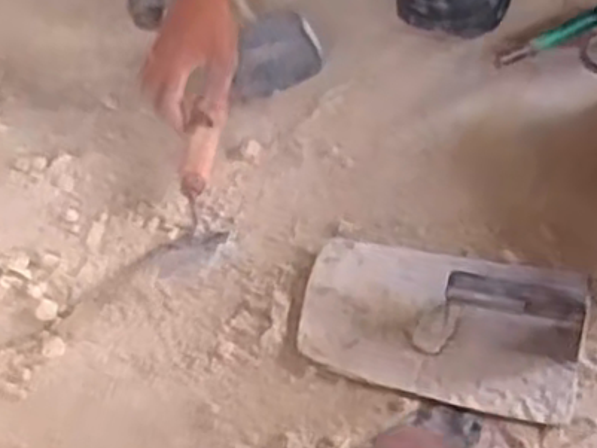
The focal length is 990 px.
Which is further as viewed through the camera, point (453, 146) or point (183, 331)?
point (453, 146)

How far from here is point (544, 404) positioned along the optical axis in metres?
0.744

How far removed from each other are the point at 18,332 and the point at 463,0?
52.4 cm

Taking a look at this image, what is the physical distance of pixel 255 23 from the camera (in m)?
0.993

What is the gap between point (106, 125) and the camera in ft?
3.284

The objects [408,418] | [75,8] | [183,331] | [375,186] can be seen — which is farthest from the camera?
[75,8]

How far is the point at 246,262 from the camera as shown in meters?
0.876

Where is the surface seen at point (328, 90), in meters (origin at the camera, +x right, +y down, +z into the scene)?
(0.030, -0.136, 0.999)

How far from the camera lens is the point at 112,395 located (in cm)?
79.2

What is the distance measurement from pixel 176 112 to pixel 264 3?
204mm

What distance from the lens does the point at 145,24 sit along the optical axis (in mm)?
1072

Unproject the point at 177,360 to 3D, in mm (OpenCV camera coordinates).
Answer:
(-98, 111, 808)

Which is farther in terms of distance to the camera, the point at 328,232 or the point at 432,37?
the point at 432,37

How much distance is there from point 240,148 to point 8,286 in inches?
10.19

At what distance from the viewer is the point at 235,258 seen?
2.891ft

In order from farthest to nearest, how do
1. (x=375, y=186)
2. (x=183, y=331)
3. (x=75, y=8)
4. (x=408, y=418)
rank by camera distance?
(x=75, y=8)
(x=375, y=186)
(x=183, y=331)
(x=408, y=418)

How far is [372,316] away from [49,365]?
0.266 meters

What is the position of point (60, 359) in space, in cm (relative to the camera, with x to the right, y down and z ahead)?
(-19.4, 11.0, 81.4)

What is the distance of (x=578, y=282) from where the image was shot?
817mm

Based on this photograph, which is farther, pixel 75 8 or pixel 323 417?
pixel 75 8

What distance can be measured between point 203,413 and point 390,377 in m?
0.149

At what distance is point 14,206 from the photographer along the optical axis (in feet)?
3.075

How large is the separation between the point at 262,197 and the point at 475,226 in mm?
203
